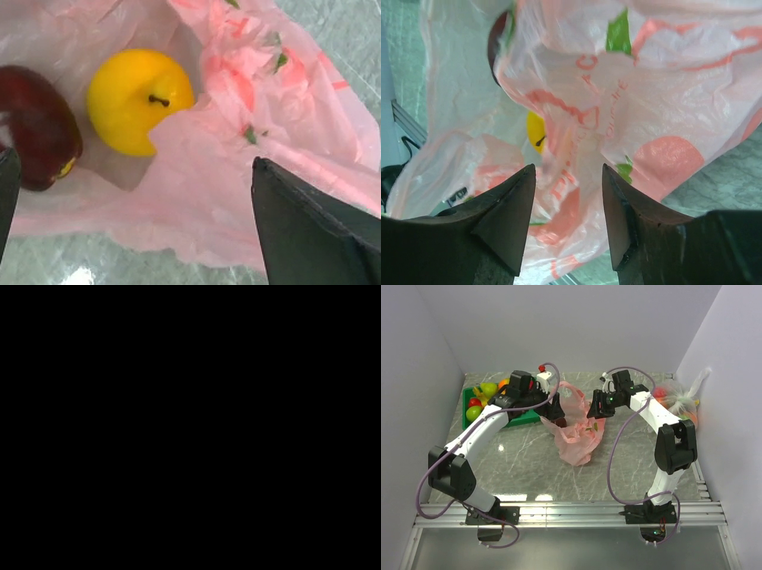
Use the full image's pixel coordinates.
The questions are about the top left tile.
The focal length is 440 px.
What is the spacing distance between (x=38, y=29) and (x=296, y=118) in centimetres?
21.3

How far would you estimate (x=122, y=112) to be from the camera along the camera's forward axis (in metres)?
0.303

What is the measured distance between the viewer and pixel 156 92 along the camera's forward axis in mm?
305

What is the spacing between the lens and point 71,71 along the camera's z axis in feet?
1.135

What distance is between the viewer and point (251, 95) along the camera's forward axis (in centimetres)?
24.2

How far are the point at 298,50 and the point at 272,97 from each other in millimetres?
44

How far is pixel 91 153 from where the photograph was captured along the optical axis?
0.349 m

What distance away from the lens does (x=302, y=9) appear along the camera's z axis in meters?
0.440

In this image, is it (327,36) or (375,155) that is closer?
(375,155)

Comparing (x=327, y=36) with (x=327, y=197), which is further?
(x=327, y=36)

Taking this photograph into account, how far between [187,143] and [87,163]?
0.437 ft

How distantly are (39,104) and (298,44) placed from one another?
0.169m

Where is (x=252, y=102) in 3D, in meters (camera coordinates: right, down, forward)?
(0.033, -0.022, 0.241)

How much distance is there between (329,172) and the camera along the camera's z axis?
8.79 inches

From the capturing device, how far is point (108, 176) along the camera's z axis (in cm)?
35.5

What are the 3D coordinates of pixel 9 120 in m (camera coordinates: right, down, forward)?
(-0.111, -0.013, 0.258)

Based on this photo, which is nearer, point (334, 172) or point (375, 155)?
point (334, 172)
